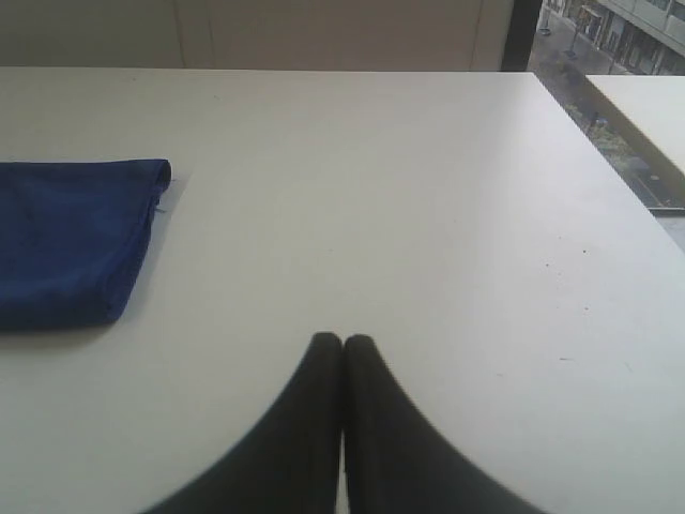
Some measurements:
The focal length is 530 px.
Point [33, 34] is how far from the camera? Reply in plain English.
79.9 cm, roughly.

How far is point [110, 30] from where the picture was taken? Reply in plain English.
The camera is 79.8 cm from point [110, 30].

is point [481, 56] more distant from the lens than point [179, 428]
yes

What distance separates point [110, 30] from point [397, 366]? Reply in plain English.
Around 72.6 cm.

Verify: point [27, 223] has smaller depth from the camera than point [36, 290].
no

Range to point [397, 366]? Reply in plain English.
The depth is 31.3 cm.

